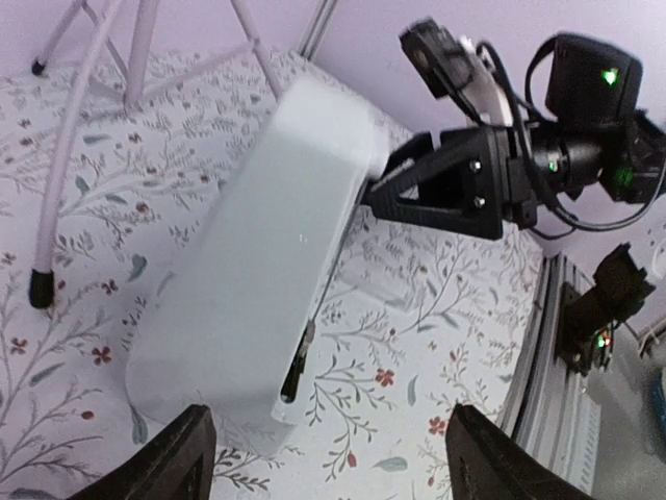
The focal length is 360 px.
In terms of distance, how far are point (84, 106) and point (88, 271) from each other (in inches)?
9.78

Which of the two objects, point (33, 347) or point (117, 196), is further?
point (117, 196)

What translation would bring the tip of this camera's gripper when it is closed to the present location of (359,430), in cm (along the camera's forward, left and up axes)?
(14.3, -2.1, -8.4)

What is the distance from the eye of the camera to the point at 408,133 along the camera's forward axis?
656 millimetres

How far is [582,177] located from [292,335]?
24.0cm

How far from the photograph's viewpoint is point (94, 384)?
7.04 inches

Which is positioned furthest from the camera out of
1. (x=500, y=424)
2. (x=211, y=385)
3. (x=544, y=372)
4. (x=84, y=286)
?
(x=544, y=372)

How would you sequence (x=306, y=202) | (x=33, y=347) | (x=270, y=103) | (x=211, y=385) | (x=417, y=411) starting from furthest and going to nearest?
(x=270, y=103) → (x=417, y=411) → (x=33, y=347) → (x=211, y=385) → (x=306, y=202)

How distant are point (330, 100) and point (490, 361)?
1.116 feet

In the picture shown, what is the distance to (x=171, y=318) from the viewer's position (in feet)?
0.40

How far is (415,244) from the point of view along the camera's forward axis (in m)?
0.42

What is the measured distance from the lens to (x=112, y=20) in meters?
0.17

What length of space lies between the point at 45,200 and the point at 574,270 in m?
0.81

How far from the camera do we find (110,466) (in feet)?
0.50

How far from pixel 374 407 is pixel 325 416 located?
1.68 inches

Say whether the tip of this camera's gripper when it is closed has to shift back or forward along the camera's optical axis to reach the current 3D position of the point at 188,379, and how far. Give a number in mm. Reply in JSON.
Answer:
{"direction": "forward", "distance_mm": 46}

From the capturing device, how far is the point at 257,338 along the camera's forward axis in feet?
0.38

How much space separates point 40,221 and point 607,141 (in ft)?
1.36

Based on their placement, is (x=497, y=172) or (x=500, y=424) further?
(x=500, y=424)

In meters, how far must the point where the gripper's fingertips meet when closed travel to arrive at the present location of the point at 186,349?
0.07

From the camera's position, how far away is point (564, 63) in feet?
0.59

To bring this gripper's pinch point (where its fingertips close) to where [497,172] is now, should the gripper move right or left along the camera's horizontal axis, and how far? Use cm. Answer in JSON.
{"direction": "right", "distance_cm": 9.4}

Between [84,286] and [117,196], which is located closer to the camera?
[84,286]

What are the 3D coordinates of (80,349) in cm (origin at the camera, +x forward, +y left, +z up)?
(18.8, 16.5, -6.9)

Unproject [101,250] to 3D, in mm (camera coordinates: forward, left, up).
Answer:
(242, 181, -4)

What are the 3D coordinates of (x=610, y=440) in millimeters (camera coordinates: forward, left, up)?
(325, -379, -262)

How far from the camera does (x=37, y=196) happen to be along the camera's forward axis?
24.0cm
